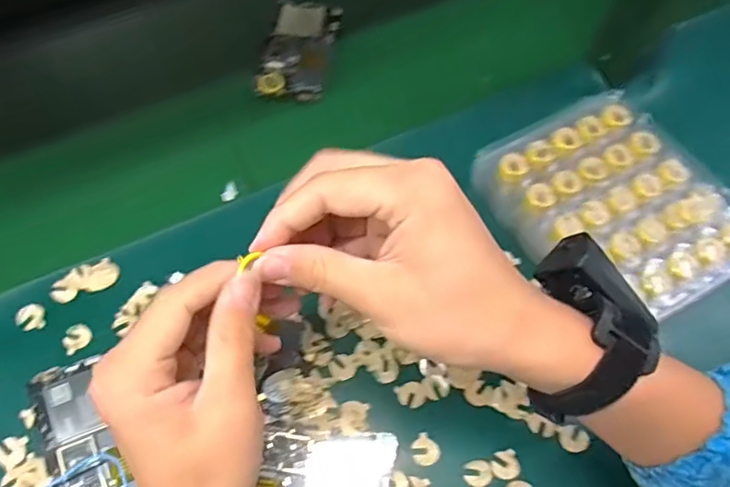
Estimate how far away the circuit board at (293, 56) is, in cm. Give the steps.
Opposite edges: (312, 2), (284, 98)
True size ≈ 9.3 cm
Size in pixels = √((312 − 284)² + (98 − 2)²) = 100 px
Focal length ≈ 550 px
Depth = focal length × true size ÷ size in pixels = 550 × 9.3 ÷ 100 = 51.1 cm
